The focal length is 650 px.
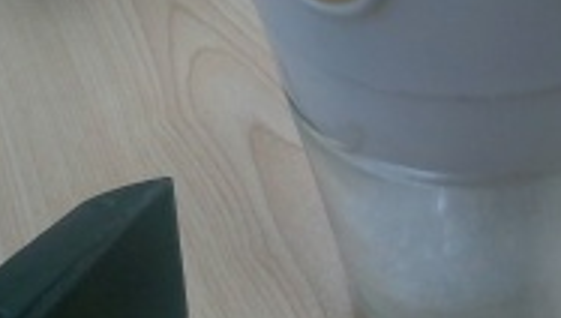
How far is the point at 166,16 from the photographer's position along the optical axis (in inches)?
7.87

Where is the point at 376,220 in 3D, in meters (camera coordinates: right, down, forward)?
(0.013, 0.008, 0.087)

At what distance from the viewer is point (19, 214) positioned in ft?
0.536

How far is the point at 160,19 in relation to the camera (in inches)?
7.86

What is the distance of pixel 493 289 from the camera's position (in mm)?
92

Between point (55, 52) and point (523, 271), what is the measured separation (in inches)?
6.04

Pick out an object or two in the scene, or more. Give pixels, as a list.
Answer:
- jar (472, 103)

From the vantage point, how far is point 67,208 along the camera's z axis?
0.162 meters

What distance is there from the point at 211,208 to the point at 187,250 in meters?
0.011

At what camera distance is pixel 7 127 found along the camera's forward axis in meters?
0.183

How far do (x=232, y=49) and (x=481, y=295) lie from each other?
112mm

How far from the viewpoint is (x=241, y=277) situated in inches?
5.51

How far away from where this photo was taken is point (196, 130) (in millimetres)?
168

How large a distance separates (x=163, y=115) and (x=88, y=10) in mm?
55

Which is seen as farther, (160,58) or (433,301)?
(160,58)

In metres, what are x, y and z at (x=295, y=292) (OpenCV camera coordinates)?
(0.004, 0.027, 0.135)
